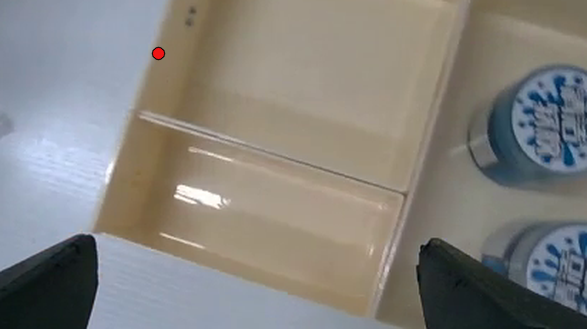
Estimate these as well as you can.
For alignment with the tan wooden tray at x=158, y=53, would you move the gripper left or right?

Left

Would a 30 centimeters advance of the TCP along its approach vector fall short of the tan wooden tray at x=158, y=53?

No

